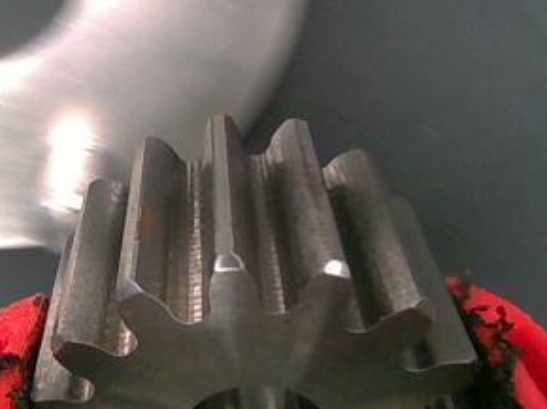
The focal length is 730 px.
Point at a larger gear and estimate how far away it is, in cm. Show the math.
Location: (248, 372)
Endpoints: (46, 339), (464, 328)
Size in pixels = sqrt((464 - 46)^2 + (339 - 328)^2) = 418 px
True size: about 4.4 cm
Distance from the camera = focal length * true size / size in pixels = 730 * 4.4 / 418 = 7.7 cm
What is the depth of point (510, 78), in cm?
16.8
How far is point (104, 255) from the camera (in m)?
0.08
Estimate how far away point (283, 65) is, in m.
0.16
